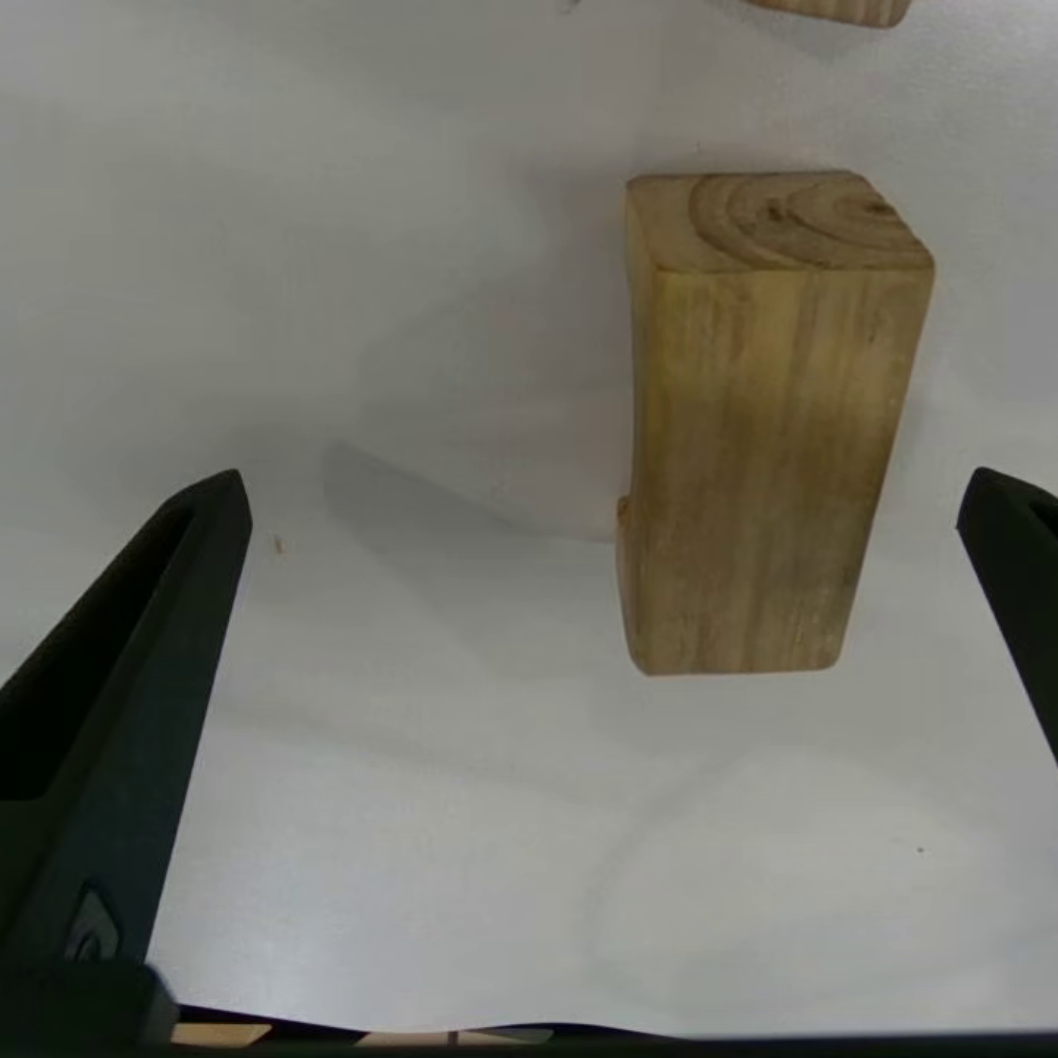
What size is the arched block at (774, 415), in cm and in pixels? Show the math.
Actual span ≈ 6.5 cm
Edges: (768, 672), (781, 173)
Span in pixels = √((781 - 768)² + (672 - 173)²) = 499 px
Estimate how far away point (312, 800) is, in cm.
19.5
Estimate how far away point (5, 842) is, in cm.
6.9
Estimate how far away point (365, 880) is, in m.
0.216
